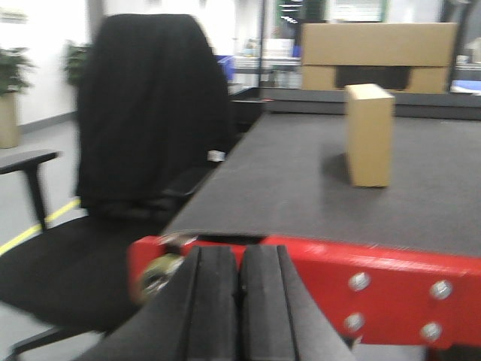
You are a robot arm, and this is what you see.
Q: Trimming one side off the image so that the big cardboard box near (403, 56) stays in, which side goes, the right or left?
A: left
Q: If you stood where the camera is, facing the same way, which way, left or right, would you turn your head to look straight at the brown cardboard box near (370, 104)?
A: right
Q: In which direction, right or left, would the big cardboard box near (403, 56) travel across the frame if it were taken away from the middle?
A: right
